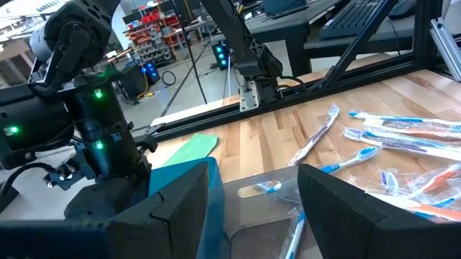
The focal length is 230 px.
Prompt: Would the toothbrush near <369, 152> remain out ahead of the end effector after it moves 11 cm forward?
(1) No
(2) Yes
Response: 2

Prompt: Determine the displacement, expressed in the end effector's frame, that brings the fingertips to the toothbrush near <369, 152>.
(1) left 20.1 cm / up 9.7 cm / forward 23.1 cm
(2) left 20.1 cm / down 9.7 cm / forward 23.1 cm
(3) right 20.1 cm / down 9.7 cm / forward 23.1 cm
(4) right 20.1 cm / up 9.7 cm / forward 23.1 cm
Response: 3

